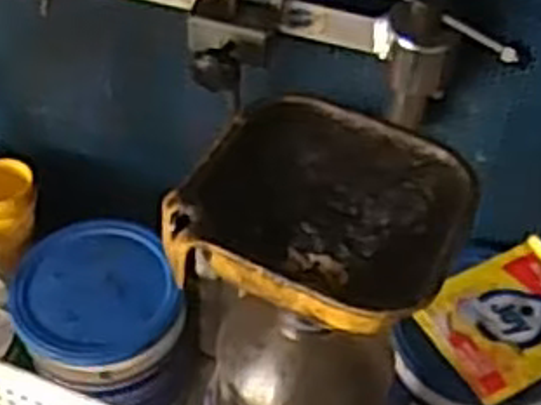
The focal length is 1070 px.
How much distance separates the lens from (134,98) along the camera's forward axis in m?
0.661

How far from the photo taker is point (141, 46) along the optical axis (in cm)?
63.9

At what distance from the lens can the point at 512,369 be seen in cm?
59.4

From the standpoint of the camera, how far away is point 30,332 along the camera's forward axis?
23.93 inches

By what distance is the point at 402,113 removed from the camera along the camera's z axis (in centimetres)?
58.3

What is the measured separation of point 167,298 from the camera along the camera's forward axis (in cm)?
61.8

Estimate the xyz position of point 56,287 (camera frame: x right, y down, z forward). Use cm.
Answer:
(-12.7, 5.1, 62.7)

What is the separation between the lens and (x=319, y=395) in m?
0.436

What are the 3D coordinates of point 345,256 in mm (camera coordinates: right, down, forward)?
(29, 21, 422)

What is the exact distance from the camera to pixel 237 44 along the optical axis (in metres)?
0.543

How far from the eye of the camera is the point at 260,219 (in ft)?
1.345
